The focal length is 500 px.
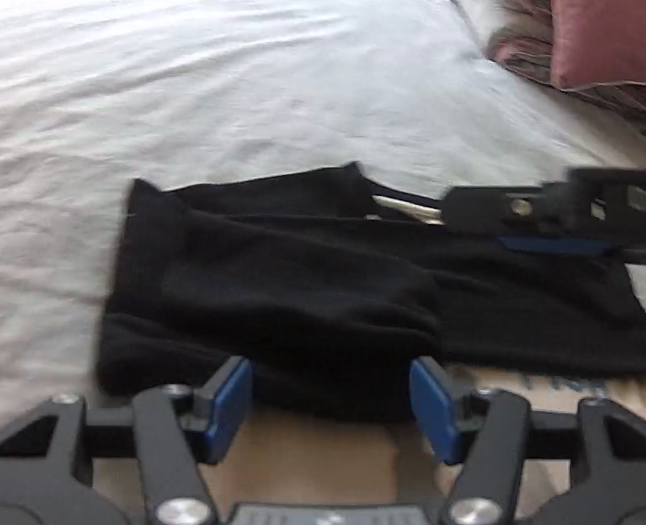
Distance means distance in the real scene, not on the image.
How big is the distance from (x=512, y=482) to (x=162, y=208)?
0.868 feet

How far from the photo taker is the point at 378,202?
1.183 ft

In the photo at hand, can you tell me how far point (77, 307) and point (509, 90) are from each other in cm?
69.8

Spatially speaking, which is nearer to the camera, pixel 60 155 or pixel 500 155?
pixel 60 155

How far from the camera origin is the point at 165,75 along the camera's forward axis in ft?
1.45

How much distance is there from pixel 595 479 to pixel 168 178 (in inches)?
12.59

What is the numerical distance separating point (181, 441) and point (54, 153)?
306mm

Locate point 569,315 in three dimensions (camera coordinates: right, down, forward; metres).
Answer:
(0.185, 0.041, 0.343)

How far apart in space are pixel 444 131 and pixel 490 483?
0.49 meters

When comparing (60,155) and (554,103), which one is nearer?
(60,155)

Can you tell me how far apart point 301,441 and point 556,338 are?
0.660ft

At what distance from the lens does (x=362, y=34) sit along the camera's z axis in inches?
27.85

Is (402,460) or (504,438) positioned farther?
(402,460)

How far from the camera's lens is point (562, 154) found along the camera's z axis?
0.58 meters

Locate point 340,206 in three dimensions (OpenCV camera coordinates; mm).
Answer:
(12, -40, 352)

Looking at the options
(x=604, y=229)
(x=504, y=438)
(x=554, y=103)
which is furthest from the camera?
(x=554, y=103)

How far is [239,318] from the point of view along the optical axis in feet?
0.73

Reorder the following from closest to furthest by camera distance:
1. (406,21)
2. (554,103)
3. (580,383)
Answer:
(580,383) → (554,103) → (406,21)

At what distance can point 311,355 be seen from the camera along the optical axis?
22.3 cm

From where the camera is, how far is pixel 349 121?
1.538 feet

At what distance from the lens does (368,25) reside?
0.75 m

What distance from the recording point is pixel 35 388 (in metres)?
0.20

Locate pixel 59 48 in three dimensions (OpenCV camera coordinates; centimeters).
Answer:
(-27.5, -22.0, 43.2)
